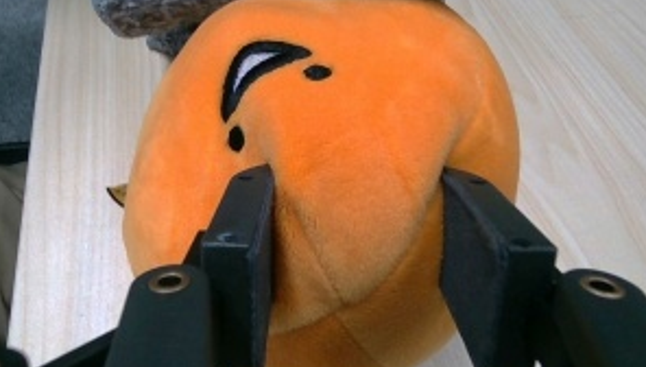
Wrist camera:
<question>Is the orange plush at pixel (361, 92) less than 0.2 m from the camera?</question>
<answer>Yes.</answer>
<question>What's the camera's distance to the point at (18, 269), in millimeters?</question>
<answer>The depth is 176 mm.</answer>
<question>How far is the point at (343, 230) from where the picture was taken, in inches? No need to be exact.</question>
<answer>Around 3 in.</answer>
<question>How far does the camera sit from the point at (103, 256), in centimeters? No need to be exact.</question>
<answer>I'd say 18 cm.</answer>
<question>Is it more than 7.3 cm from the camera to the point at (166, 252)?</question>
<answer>Yes.</answer>
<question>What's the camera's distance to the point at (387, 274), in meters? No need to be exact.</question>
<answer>0.09 m from the camera.</answer>
